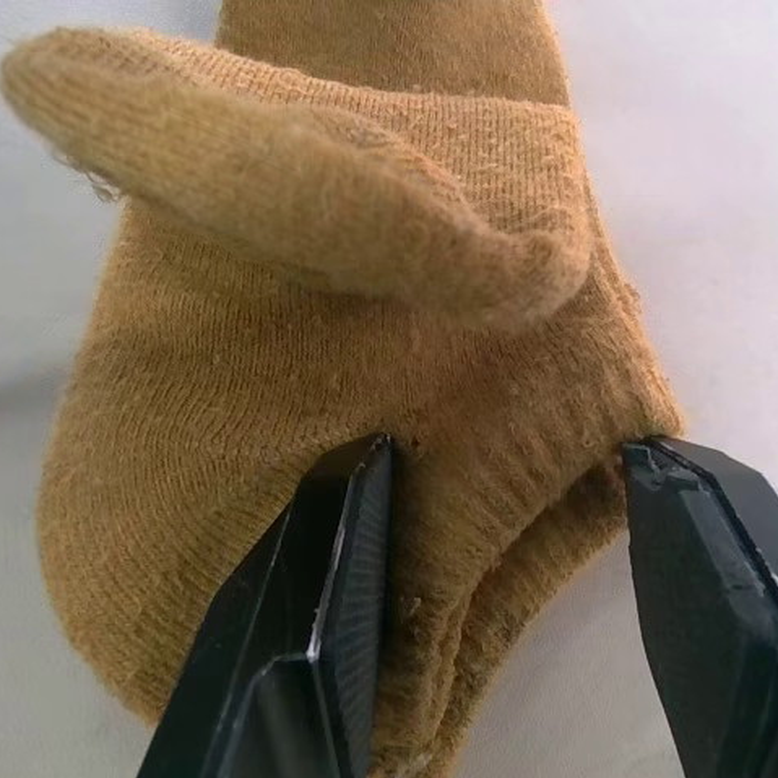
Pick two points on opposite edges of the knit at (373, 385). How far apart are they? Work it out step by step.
Real size ≈ 8.9 cm
Endpoints: (61, 413), (657, 361)
Size in the image = √((657 - 61)² + (413 - 361)²) = 598 px
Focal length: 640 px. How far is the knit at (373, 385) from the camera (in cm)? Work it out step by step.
Distance = focal length · real size / size in the image = 640 · 8.9 / 598 = 9.5 cm
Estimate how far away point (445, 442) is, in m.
0.09
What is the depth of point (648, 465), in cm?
8.3
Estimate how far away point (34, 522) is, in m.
0.10
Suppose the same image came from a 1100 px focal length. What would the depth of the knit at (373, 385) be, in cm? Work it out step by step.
Distance = focal length · real size / size in the image = 1100 · 8.9 / 598 = 16.4 cm
